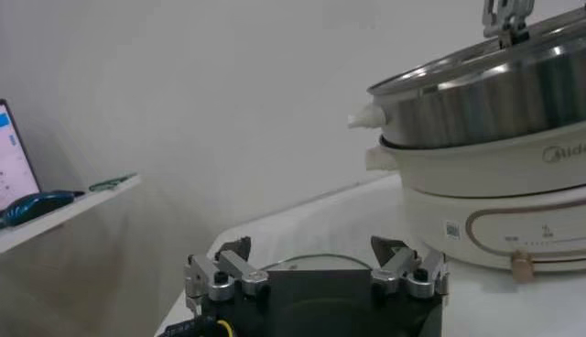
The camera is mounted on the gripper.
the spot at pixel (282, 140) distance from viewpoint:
717 millimeters
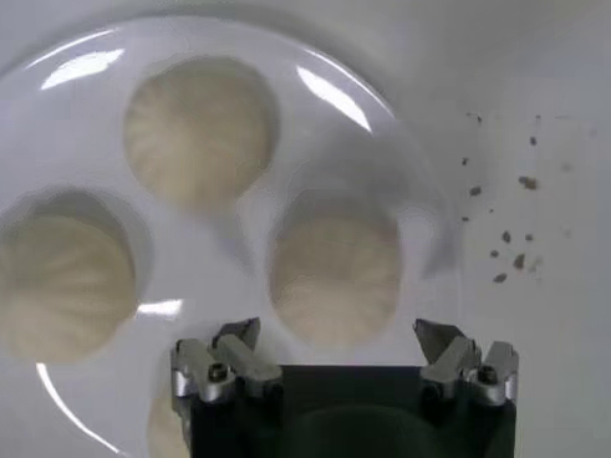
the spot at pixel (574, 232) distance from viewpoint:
289 millimeters
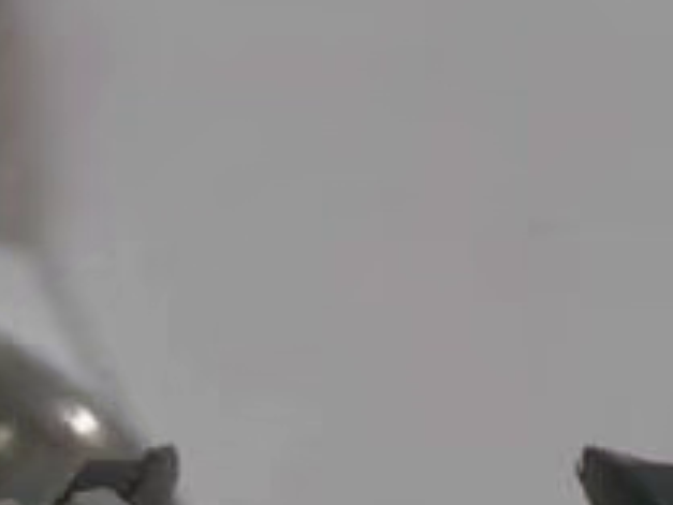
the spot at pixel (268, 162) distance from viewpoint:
652 millimeters
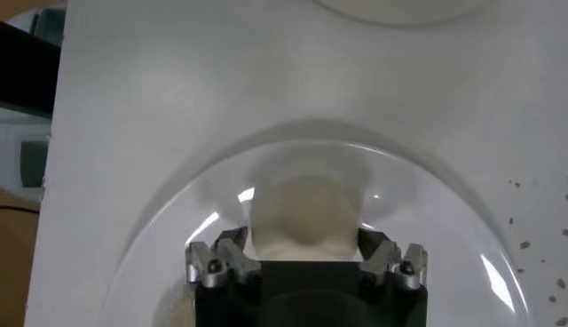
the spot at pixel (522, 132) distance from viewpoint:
253 millimeters
